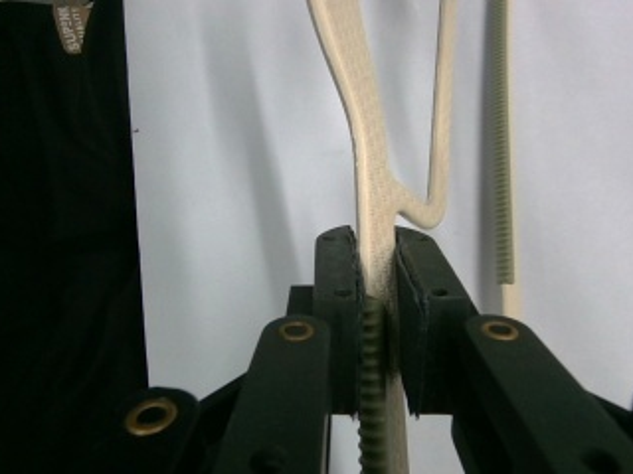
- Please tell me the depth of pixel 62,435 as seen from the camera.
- 18.4 cm
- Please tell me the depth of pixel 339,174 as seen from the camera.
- 15.6 cm
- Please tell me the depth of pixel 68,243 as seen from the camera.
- 22.3 cm
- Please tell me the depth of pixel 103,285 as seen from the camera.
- 21.6 cm
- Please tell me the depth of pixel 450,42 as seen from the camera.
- 18.7 cm
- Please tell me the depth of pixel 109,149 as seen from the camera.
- 23.8 cm
